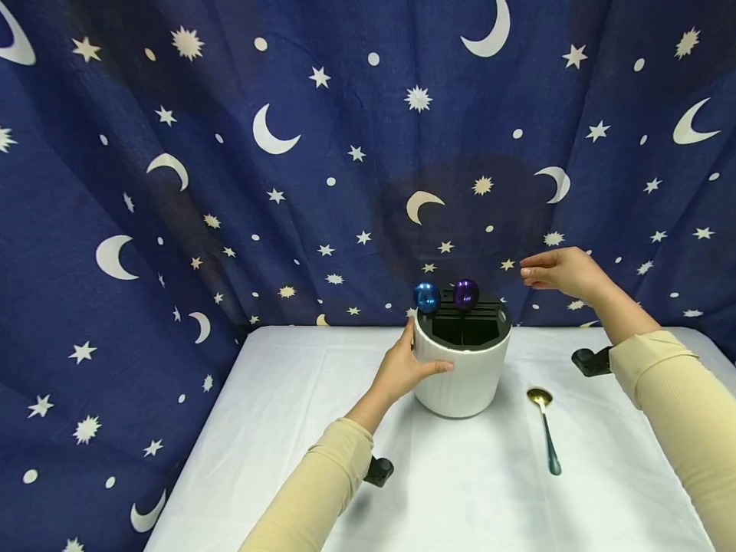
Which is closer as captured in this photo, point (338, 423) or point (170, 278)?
point (338, 423)

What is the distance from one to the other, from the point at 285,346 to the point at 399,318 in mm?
254

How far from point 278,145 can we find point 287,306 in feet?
1.332

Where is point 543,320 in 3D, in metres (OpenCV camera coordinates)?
(0.374, 0.105, 0.734)

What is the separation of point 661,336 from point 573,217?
10.80 inches

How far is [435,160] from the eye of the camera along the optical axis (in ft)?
1.650

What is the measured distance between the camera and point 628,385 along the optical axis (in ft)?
1.082

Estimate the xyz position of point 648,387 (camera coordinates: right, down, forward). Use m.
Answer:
(0.252, 0.112, 0.302)

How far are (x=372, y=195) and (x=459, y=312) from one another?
0.247 meters

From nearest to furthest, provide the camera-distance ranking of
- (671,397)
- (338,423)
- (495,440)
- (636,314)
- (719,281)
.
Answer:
1. (671,397)
2. (636,314)
3. (338,423)
4. (495,440)
5. (719,281)

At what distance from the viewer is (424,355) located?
20.98 inches

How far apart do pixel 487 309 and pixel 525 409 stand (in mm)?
235

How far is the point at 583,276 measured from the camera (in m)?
0.391

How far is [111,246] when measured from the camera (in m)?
0.477

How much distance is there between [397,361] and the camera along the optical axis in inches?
19.70

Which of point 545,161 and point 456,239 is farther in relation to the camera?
point 456,239

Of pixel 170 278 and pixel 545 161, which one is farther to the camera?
pixel 170 278

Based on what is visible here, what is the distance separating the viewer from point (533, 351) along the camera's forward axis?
70.7cm

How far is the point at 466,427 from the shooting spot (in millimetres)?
598

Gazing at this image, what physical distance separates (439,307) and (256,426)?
39.9 centimetres

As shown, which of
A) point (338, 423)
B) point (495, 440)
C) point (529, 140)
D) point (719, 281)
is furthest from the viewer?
point (719, 281)

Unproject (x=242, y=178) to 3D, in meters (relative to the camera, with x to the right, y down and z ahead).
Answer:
(-0.188, -0.163, 0.565)

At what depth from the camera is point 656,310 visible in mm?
704
